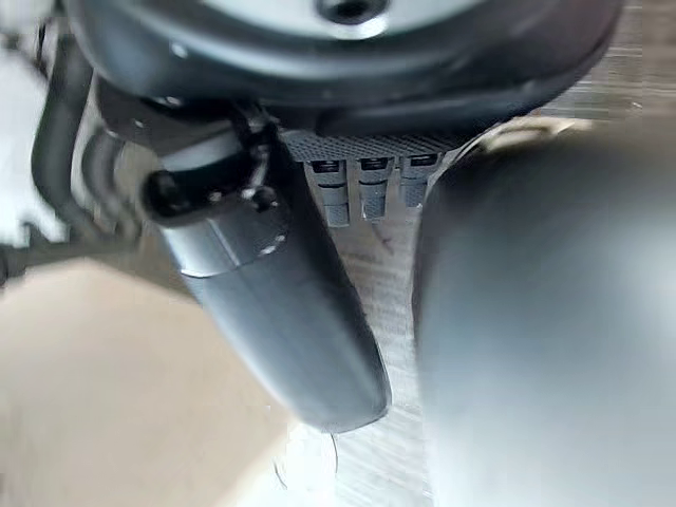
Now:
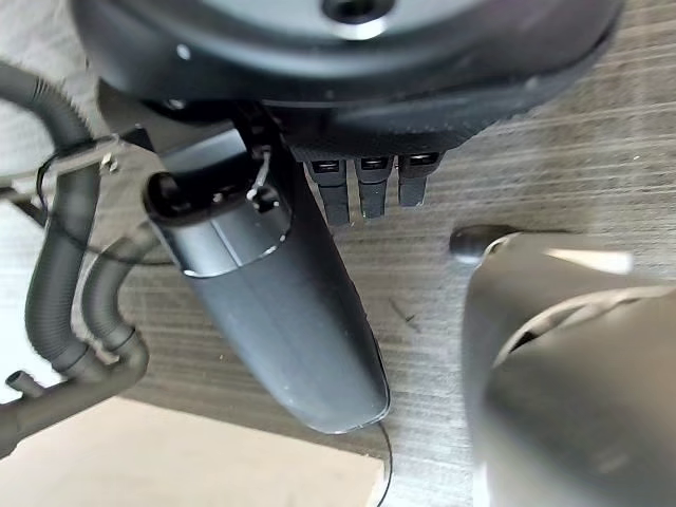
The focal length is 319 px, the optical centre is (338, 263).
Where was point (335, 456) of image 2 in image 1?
hidden
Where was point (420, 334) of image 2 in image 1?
[393, 256]
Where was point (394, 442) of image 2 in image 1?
hidden
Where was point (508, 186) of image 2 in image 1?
hidden
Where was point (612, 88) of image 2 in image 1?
[628, 27]
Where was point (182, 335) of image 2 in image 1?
hidden
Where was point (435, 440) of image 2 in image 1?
[389, 348]
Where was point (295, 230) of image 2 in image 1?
on the gripper
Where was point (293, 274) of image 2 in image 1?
on the gripper
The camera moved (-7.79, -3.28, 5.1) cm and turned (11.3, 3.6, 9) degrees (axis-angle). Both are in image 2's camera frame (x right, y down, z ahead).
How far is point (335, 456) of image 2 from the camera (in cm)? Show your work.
Match in image 1: hidden, so can't triangulate
Depth by eye ≈ 65.6 cm
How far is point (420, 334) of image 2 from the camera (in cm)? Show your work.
Match in image 1: (393, 256)
Lens distortion: small
With the camera's turn undone = (393, 256) rotated by (-11.3, -3.6, -9) degrees = (376, 312)
Parallax in x = 376 − 420 = -44 px
Pixels from centre = 376 − 338 = 38 px
Depth = (focal length × move right − pixels from centre × move ahead) / parallax = (319 × (-7.79) − 38 × 5.1) / (-44) = (-2485.01 − 193.8) / (-44) = -2678.81 / (-44) = 60.9 cm
